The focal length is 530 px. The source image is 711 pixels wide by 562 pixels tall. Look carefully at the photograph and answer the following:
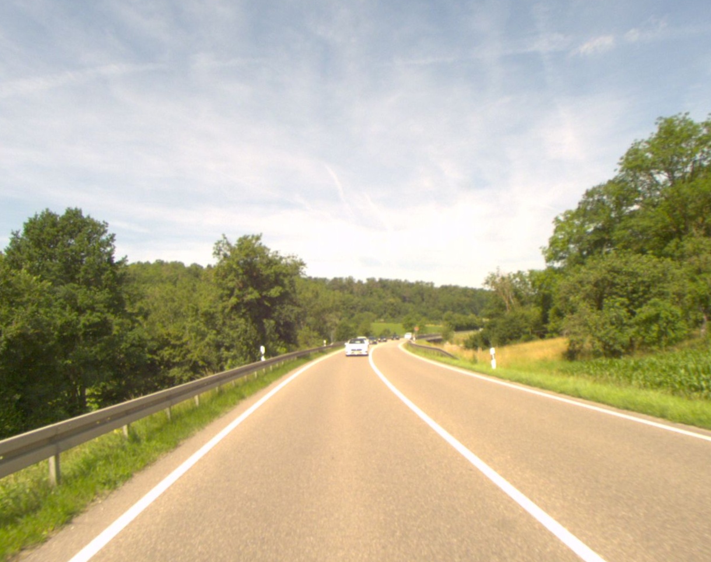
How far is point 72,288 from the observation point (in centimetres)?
4851

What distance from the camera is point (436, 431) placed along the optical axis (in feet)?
29.4

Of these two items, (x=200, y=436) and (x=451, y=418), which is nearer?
(x=200, y=436)

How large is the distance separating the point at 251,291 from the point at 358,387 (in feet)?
50.4

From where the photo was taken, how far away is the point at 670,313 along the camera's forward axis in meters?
31.6

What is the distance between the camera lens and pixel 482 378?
19.9 m

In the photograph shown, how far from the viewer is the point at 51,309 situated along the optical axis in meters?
46.4

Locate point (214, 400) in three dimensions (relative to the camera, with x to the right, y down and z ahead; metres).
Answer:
(-3.46, 2.91, 12.46)

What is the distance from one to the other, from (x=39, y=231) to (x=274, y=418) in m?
50.5

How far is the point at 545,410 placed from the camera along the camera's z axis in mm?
11361

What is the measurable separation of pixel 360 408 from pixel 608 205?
68747 millimetres

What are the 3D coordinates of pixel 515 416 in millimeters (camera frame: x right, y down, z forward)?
(3154, 2744, 10600)

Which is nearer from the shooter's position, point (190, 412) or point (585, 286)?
point (190, 412)

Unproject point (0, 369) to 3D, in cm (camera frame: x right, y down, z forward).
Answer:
(-1564, 387, 2210)

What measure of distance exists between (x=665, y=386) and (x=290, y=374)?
14.5m

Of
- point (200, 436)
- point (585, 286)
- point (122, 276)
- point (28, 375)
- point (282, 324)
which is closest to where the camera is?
point (200, 436)

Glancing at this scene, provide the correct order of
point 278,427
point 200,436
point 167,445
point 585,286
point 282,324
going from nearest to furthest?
point 167,445 < point 200,436 < point 278,427 < point 585,286 < point 282,324

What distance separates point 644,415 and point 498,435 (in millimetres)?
3296

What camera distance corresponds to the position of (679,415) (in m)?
9.28

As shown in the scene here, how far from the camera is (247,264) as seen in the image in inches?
1215

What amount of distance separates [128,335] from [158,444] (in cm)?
5031

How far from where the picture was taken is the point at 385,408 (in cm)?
1187

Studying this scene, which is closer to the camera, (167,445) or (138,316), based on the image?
(167,445)
